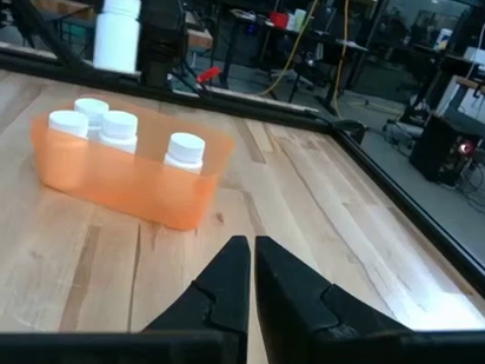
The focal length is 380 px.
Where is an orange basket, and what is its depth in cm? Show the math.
Pixel: (124, 180)
Opposite edges: (32, 128), (215, 185)
Span in pixels = √((215 - 32)² + (185 - 128)²) = 192 px
Real span ≈ 17.8 cm
Distance from the camera = focal length × real span / span in pixels = 380 × 17.8 / 192 = 35.2 cm
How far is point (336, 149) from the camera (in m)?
0.71
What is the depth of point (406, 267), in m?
0.41
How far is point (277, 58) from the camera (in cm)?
400.2
